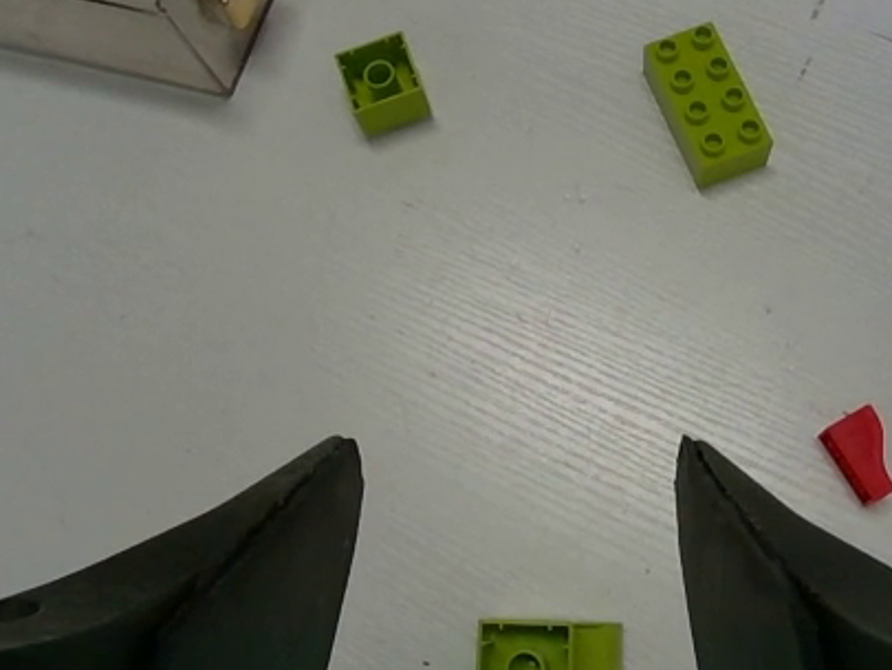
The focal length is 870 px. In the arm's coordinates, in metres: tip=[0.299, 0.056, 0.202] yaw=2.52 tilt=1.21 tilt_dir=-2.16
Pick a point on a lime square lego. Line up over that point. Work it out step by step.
Lime square lego: pixel (388, 98)
Spot straight below the gripper: (571, 563)
Gap right in the image ≈ -0.080 m
Gap up in the image ≈ 0.197 m
Image right, in the arm's axes = (cos(yaw), sin(yaw)) = (cos(2.52), sin(2.52)) = (-0.813, 0.582)
Image up, in the arm's axes = (-sin(yaw), cos(yaw)) = (-0.582, -0.813)
Move = gap right × image right + gap up × image up = -0.080 × (-0.813, 0.582) + 0.197 × (-0.582, -0.813) = (-0.050, -0.207) m
New position = tip + move = (0.299, 0.056) + (-0.050, -0.207) = (0.249, -0.151) m
Length of the move = √((-0.050)² + (-0.207)²) = 0.213 m
Already lined up (within 0.02 m)? 0.213 ≥ 0.02, so no
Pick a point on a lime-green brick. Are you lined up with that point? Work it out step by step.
Lime-green brick: pixel (697, 84)
Spot straight below the gripper: (571, 563)
Gap right in the image ≈ 0.053 m
Gap up in the image ≈ 0.192 m
Image right, in the arm's axes = (cos(yaw), sin(yaw)) = (cos(2.52), sin(2.52)) = (-0.813, 0.582)
Image up, in the arm's axes = (-sin(yaw), cos(yaw)) = (-0.582, -0.813)
Move = gap right × image right + gap up × image up = 0.053 × (-0.813, 0.582) + 0.192 × (-0.582, -0.813) = (-0.155, -0.125) m
New position = tip + move = (0.299, 0.056) + (-0.155, -0.125) = (0.144, -0.069) m
Length of the move = √((-0.155)² + (-0.125)²) = 0.199 m
Lined up (within 0.02 m)? 0.199 ≥ 0.02, so no
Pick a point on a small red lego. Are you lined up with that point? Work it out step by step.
Small red lego: pixel (853, 439)
Spot straight below the gripper: (571, 563)
Gap right in the image ≈ 0.105 m
Gap up in the image ≈ 0.044 m
Image right, in the arm's axes = (cos(yaw), sin(yaw)) = (cos(2.52), sin(2.52)) = (-0.813, 0.582)
Image up, in the arm's axes = (-sin(yaw), cos(yaw)) = (-0.582, -0.813)
Move = gap right × image right + gap up × image up = 0.105 × (-0.813, 0.582) + 0.044 × (-0.582, -0.813) = (-0.111, 0.025) m
New position = tip + move = (0.299, 0.056) + (-0.111, 0.025) = (0.188, 0.081) m
Length of the move = √((-0.111)² + 0.025²) = 0.114 m
Lined up (within 0.02 m)? 0.114 ≥ 0.02, so no
